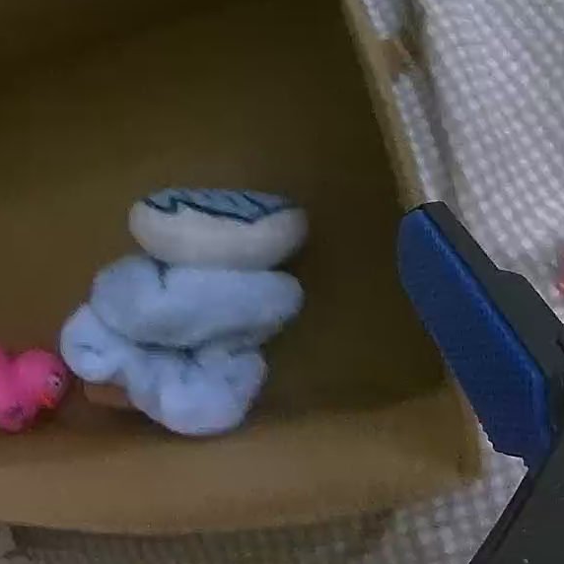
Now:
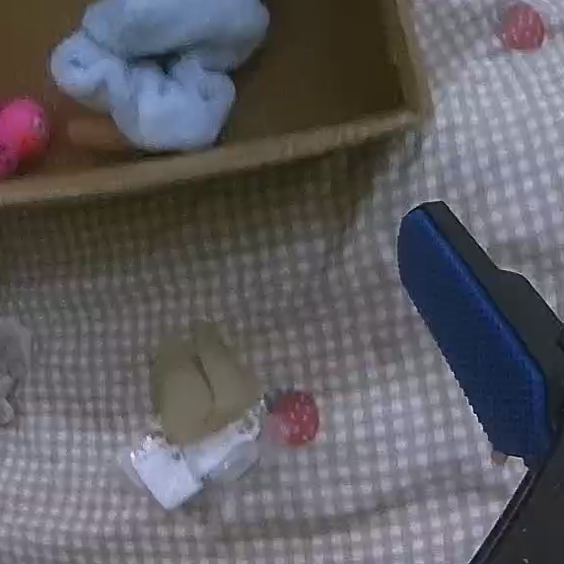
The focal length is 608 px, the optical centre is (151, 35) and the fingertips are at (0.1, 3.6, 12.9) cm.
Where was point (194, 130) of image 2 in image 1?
[221, 420]
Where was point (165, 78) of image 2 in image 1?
[187, 364]
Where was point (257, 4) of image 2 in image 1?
[289, 283]
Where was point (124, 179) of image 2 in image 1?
[147, 523]
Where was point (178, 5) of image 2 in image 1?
[198, 305]
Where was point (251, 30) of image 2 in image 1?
[282, 313]
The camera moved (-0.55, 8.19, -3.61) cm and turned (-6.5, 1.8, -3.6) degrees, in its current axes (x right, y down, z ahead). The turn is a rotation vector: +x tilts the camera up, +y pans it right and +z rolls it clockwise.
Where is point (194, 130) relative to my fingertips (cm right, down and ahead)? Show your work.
In image 1: (221, 420)
Lens distortion: too large to triangulate
Depth by eye ~ 24.5 cm
Right of the camera = (x - centre x) * depth / focal length = (194 - 151) * 24.5 / 608 = 1.7 cm
Down from the camera = (y - centre y) * depth / focal length = (130 - 35) * 24.5 / 608 = 3.8 cm
Offset = (right, down, depth) - fingertips = (1.7, 3.8, 24.5) - (0.1, 3.6, 12.9) = (1.6, 0.2, 11.6) cm
Would the fingertips close on that exact spot? no
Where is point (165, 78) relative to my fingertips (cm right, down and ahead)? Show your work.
In image 1: (187, 364)
Lens distortion: too large to triangulate
Depth by eye ~ 25.2 cm
Right of the camera = (x - centre x) * depth / focal length = (165 - 151) * 25.2 / 608 = 0.6 cm
Down from the camera = (y - centre y) * depth / focal length = (78 - 35) * 25.2 / 608 = 1.8 cm
Offset = (right, down, depth) - fingertips = (0.6, 1.8, 25.2) - (0.1, 3.6, 12.9) = (0.5, -1.8, 12.3) cm
Would the fingertips close on that exact spot? no
